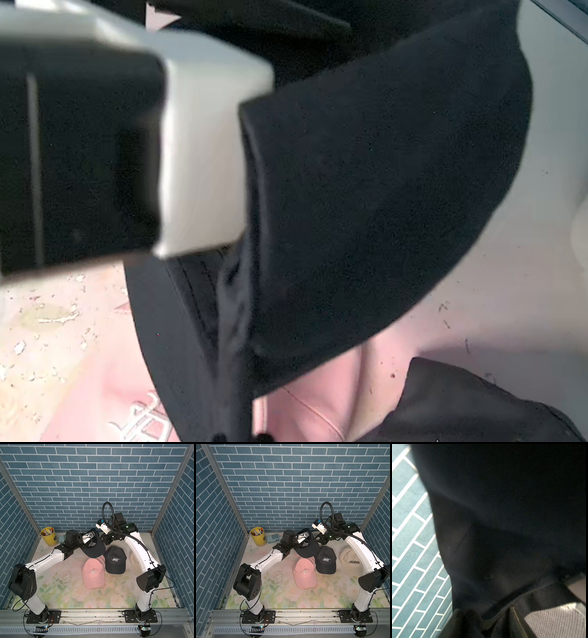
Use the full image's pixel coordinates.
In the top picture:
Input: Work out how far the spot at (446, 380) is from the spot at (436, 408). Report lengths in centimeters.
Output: Close to 2.1 cm.
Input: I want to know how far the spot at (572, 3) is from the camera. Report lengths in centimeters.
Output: Around 46.8 cm.
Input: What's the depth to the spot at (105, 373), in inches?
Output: I'd estimate 13.7 in.
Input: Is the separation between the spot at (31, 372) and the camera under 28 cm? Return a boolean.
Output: false
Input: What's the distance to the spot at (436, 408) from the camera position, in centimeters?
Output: Maybe 34.2 cm.
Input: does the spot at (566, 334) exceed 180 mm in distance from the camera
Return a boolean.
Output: true
